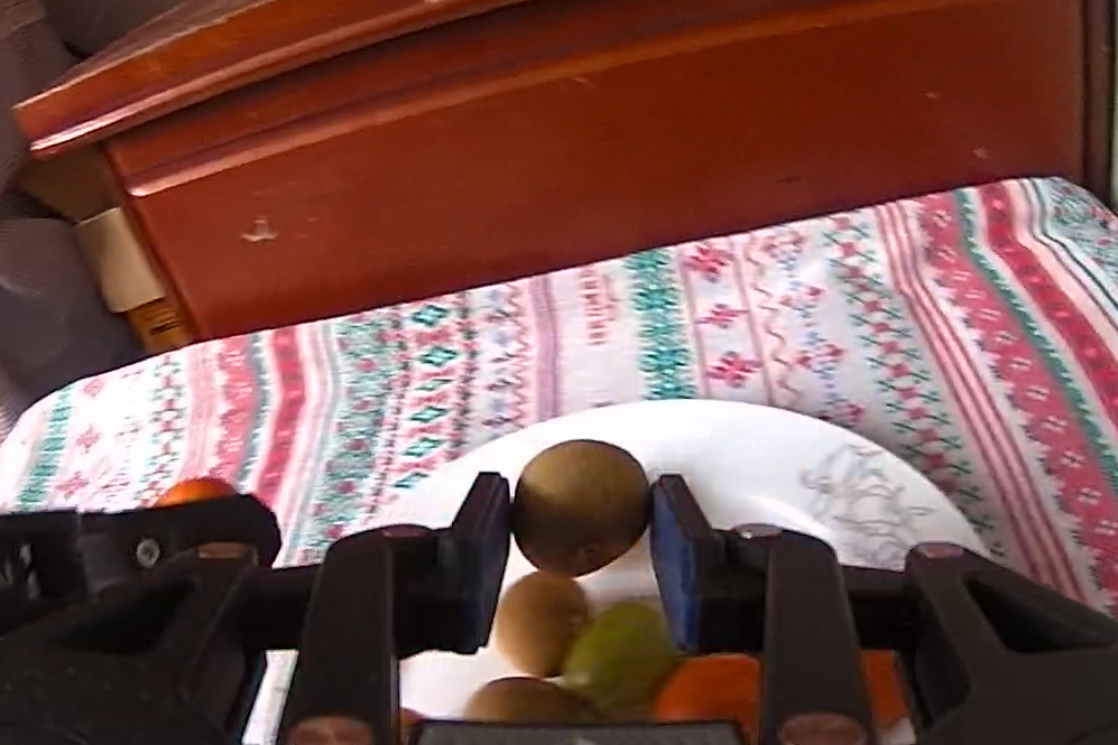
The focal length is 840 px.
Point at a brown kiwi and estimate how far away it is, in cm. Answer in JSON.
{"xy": [583, 492], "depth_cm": 13.7}
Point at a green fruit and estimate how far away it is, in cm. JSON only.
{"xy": [620, 659], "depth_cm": 19.1}
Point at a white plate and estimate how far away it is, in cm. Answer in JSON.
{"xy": [751, 462], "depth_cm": 25.2}
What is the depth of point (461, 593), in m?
0.10
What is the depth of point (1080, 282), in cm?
28.3
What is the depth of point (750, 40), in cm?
30.2
